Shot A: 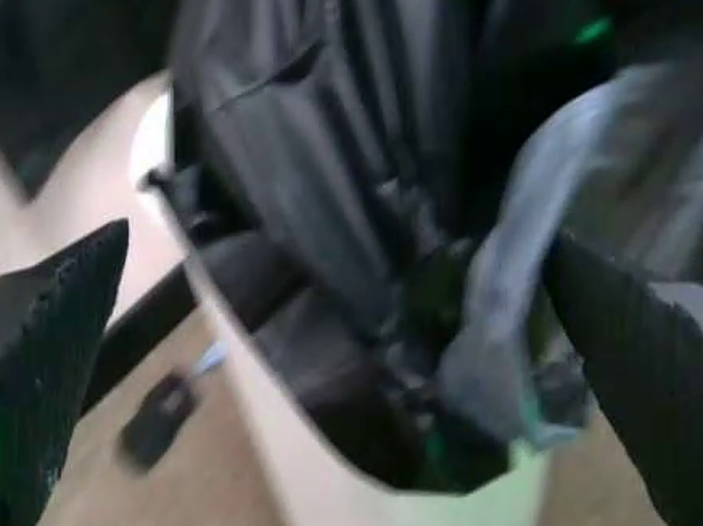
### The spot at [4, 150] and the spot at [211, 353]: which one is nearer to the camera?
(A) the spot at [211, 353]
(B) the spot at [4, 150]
B

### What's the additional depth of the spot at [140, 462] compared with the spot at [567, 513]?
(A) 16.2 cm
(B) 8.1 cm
B

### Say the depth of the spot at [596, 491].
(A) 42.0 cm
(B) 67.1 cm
A

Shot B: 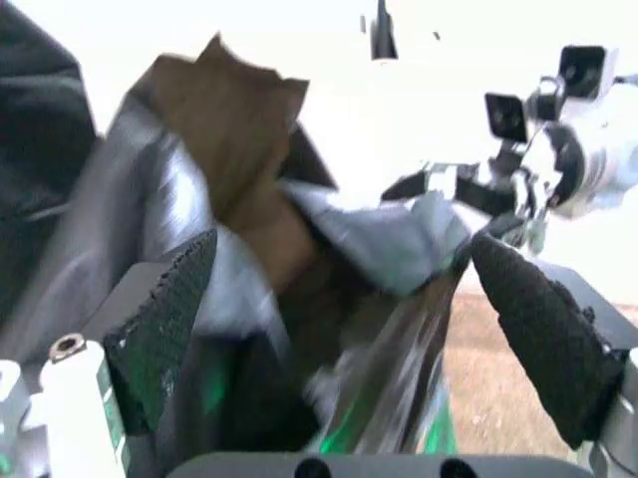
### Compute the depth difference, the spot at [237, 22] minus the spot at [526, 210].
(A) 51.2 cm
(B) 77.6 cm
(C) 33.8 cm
A

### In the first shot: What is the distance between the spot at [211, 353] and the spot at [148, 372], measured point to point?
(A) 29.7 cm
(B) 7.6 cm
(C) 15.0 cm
B

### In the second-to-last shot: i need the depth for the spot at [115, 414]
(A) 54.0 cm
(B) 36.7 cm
A

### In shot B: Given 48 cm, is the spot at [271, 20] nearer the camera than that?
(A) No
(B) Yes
A

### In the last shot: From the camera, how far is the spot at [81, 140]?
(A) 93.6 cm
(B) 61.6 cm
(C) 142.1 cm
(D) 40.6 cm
D

